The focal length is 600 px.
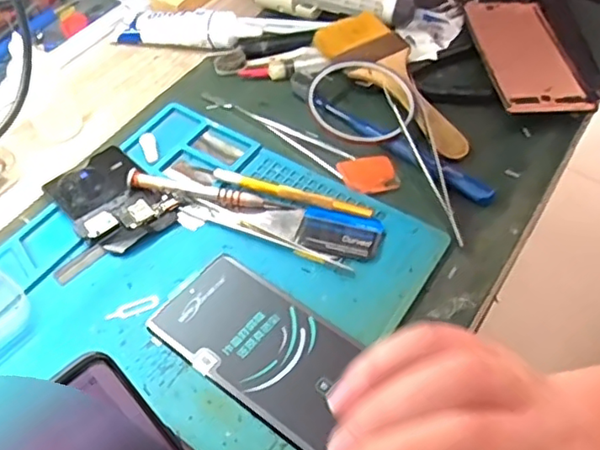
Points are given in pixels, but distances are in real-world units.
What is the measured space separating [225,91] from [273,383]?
26.6cm

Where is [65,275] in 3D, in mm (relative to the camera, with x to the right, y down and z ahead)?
(-152, 34, 383)

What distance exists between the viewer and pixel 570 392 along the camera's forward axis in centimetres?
24.5

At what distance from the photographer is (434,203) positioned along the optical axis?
1.383 feet

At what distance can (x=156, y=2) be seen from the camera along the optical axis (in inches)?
22.21

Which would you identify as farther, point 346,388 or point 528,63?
point 528,63

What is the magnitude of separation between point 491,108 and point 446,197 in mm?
110

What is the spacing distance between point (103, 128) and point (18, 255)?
0.131 meters

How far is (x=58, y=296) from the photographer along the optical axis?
0.373 meters

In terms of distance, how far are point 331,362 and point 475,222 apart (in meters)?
0.148

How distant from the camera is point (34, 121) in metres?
0.458

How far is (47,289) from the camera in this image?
376 millimetres

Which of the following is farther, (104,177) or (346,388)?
(104,177)

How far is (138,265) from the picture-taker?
388mm

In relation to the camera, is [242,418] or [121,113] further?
[121,113]

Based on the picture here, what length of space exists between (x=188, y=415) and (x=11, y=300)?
0.137m

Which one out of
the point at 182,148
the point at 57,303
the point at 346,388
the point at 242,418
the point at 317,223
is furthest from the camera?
the point at 182,148

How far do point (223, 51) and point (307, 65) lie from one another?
0.076 metres

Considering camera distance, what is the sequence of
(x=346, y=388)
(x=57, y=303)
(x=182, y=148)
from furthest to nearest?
1. (x=182, y=148)
2. (x=57, y=303)
3. (x=346, y=388)

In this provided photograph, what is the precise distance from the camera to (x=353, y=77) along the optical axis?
1.622 ft

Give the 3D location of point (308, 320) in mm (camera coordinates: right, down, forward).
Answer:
(5, 59, 360)

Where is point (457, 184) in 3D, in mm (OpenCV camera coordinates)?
(111, -27, 426)

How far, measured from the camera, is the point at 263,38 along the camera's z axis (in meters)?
0.525
